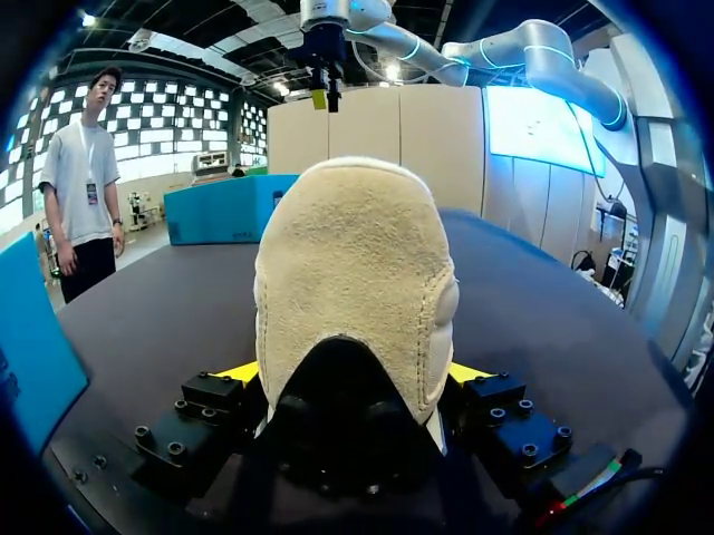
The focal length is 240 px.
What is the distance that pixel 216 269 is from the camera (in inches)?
12.95

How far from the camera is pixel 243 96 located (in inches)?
179.56

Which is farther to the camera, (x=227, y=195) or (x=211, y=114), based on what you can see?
(x=211, y=114)

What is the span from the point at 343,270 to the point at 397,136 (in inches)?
92.34

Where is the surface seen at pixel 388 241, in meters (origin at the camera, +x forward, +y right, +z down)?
(0.075, 0.011, -0.010)

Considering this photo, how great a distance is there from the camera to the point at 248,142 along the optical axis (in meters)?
5.103

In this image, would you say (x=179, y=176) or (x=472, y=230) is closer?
(x=472, y=230)

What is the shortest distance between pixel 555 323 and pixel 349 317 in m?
0.246

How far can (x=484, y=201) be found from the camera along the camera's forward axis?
6.252 ft

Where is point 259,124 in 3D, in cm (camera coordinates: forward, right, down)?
(515.8, -262.4, -409.3)

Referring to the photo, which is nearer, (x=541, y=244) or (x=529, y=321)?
(x=529, y=321)

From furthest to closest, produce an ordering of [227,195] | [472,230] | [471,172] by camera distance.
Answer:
1. [471,172]
2. [472,230]
3. [227,195]

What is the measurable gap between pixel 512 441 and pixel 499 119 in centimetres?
227.2

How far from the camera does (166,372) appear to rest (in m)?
0.129

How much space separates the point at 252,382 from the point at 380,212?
0.087 m

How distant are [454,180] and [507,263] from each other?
6.301ft

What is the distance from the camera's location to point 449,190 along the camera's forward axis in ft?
6.546

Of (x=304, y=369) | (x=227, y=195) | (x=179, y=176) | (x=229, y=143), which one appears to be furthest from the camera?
(x=229, y=143)

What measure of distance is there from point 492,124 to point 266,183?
6.717ft

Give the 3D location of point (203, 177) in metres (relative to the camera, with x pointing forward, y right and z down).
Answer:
(2.800, -2.269, -1.431)

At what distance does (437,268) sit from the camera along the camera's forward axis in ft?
0.254

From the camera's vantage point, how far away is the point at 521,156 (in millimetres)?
1386

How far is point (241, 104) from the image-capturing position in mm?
4637
